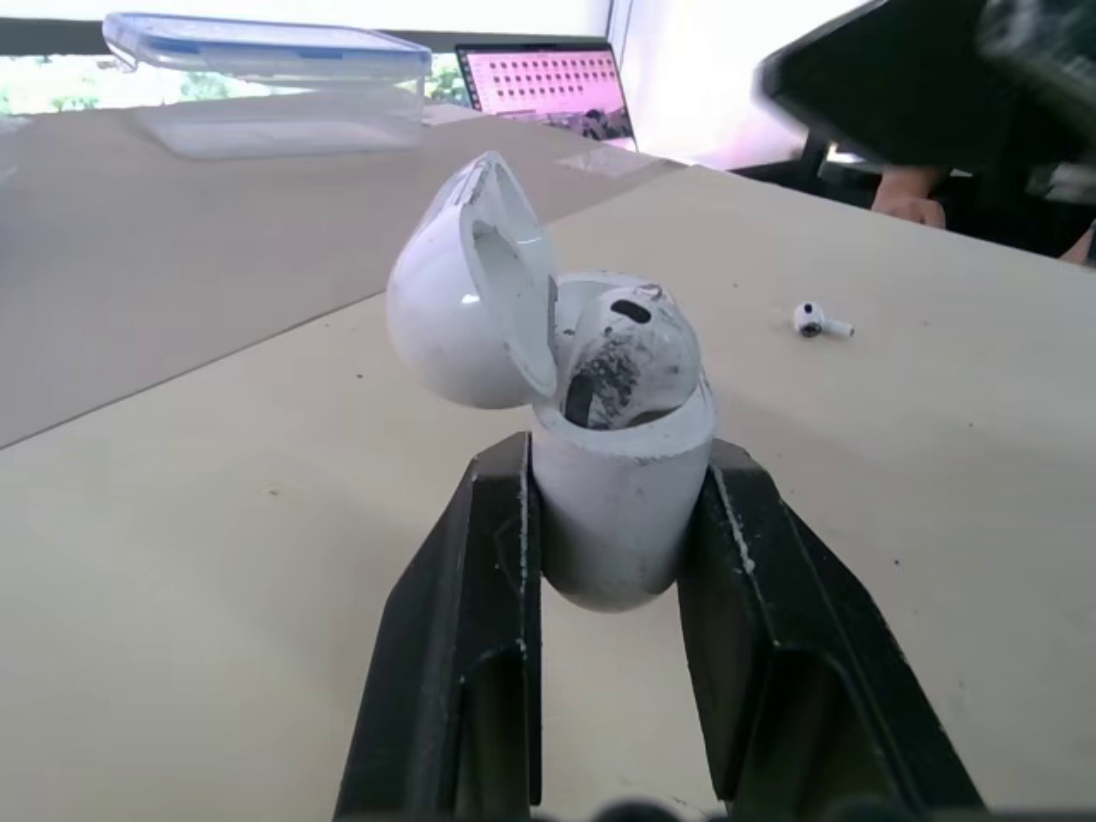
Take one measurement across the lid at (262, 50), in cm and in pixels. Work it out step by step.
Actual span ≈ 20.0 cm
Opposite edges: (107, 40), (427, 61)
Span in the image = √((427 − 107)² + (61 − 40)²) = 321 px
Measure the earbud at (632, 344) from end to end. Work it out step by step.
Actual span ≈ 1.5 cm
Opposite edges: (632, 288), (632, 425)
Span in the image = 425 − 288 = 137 px
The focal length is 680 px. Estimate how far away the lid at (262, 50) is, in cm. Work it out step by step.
Depth = focal length × actual span / span in the image = 680 × 20.0 / 321 = 42.4 cm
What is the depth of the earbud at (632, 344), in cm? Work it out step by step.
Depth = focal length × actual span / span in the image = 680 × 1.5 / 137 = 7.4 cm
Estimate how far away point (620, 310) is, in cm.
7.1
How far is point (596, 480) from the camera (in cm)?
6.8
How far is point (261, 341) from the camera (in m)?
0.25
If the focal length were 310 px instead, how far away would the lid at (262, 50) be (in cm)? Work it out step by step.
Depth = focal length × actual span / span in the image = 310 × 20.0 / 321 = 19.3 cm
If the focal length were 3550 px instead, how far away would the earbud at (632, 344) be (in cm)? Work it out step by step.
Depth = focal length × actual span / span in the image = 3550 × 1.5 / 137 = 38.9 cm
